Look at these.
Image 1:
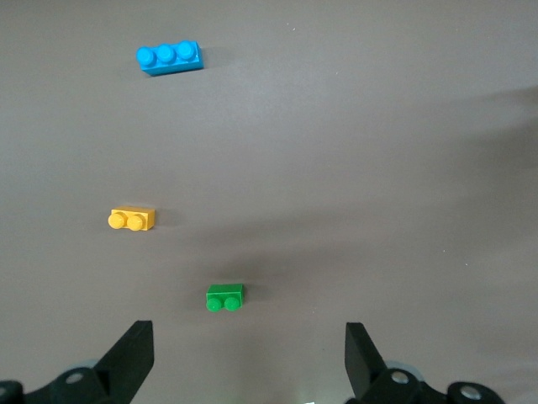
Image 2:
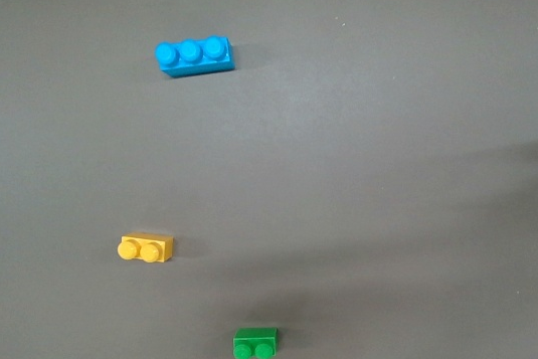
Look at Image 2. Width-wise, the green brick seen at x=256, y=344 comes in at 6cm.
